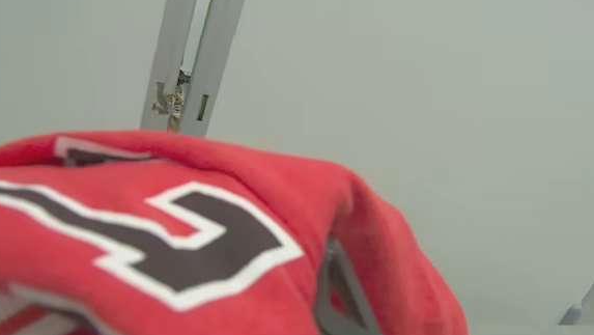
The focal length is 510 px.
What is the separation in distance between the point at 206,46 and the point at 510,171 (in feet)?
1.831

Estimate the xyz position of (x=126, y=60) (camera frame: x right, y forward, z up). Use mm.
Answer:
(-197, 594, 123)

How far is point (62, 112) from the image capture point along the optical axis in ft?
1.938

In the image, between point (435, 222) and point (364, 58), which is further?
point (435, 222)

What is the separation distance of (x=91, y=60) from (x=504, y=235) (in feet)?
2.487

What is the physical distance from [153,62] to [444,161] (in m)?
0.467

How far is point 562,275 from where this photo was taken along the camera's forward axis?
106.0cm

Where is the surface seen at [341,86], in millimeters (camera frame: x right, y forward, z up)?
(60, 699, 108)

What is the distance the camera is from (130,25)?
580 millimetres

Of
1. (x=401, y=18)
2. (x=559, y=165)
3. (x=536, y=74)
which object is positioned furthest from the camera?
(x=559, y=165)

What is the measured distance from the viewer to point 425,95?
0.751m

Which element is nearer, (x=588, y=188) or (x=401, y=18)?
(x=401, y=18)

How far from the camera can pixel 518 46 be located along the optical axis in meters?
0.771

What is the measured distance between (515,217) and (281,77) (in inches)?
21.16

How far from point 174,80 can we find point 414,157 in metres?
0.382

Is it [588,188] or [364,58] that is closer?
[364,58]

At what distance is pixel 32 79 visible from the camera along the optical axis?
22.21 inches

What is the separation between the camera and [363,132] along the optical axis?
74.1 centimetres

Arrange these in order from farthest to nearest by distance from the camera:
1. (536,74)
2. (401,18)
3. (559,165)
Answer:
1. (559,165)
2. (536,74)
3. (401,18)

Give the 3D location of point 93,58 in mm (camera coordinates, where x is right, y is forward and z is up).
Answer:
(-231, 580, 123)

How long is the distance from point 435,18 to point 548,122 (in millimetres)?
305

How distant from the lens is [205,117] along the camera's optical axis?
0.652 metres

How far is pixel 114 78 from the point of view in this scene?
0.597 metres
